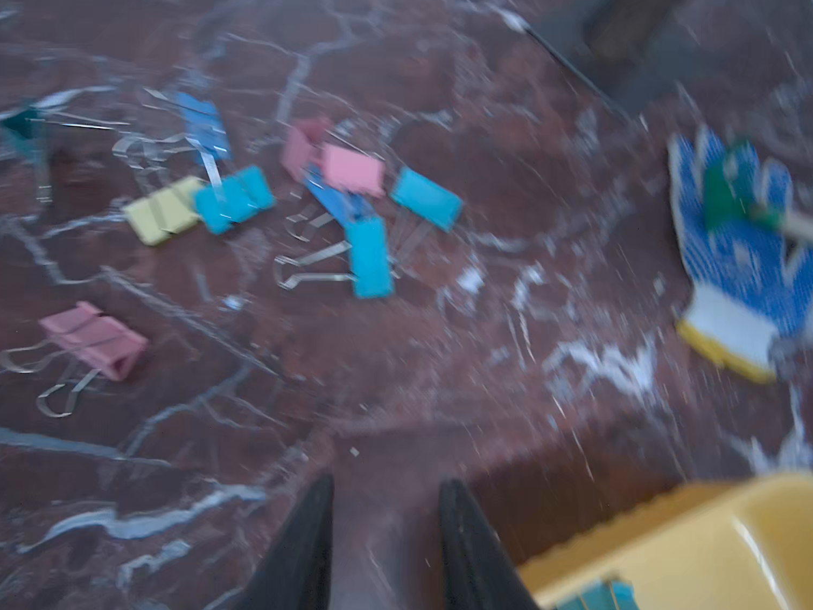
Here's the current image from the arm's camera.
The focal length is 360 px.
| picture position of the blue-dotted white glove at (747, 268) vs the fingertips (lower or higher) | higher |
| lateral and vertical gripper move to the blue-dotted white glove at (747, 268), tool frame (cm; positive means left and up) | (-30, -3) |
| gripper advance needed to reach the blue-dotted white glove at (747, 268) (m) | 0.22 |
